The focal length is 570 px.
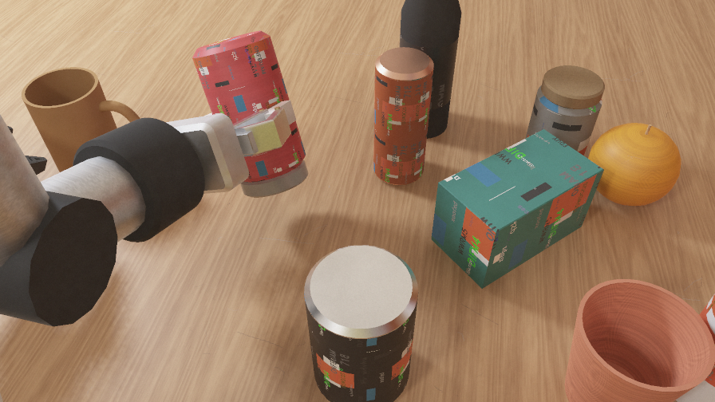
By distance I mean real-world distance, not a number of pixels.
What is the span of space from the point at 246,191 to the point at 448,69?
24.6 centimetres

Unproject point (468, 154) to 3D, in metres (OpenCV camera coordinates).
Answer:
(0.122, -0.051, 0.627)

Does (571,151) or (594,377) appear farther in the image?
(571,151)

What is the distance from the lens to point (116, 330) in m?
0.473

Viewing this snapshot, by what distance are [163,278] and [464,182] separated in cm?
27.9

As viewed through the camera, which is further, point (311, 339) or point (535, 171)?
point (535, 171)

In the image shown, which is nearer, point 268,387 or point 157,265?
point 268,387

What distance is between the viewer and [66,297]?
0.304 m

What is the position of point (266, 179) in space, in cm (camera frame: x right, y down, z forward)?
(-7.9, -1.8, 49.6)

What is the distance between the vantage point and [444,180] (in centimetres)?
48.8

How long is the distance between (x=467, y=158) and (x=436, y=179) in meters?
0.050

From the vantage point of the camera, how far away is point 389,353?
14.41 inches

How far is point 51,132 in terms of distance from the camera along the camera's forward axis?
53.3cm

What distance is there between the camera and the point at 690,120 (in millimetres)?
667

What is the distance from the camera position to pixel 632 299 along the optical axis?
1.327 ft

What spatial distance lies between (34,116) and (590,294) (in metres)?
0.497

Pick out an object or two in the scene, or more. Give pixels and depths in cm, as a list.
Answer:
- jar (246, 91): 46.3 cm
- can (361, 323): 34.7 cm
- cup (636, 345): 42.4 cm

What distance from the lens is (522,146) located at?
1.703 feet
